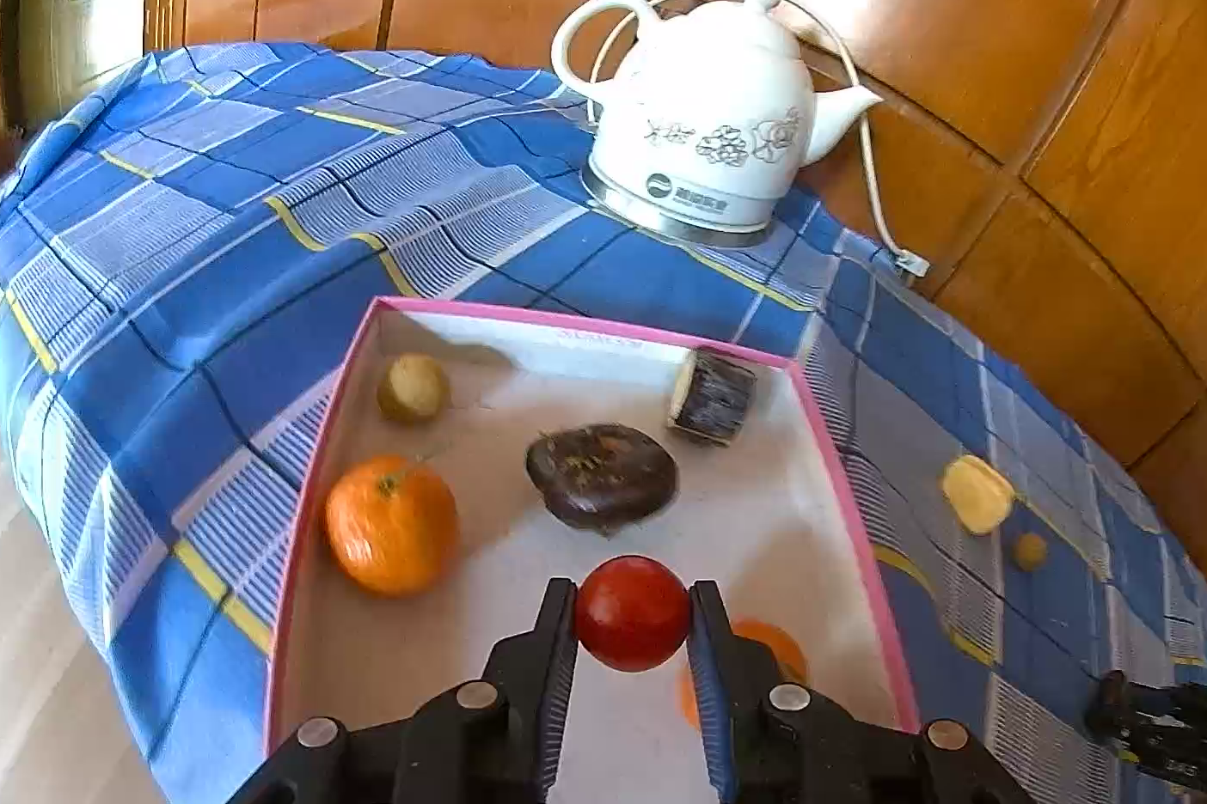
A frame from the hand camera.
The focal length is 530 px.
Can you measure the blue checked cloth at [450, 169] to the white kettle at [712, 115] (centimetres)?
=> Approximately 17.6 cm.
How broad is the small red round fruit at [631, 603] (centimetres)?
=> Approximately 2.4 cm.
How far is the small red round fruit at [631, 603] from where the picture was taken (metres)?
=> Approximately 0.105 m.
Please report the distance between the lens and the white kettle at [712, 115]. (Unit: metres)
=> Approximately 0.274 m.
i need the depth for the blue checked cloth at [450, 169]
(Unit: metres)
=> Approximately 0.305 m.
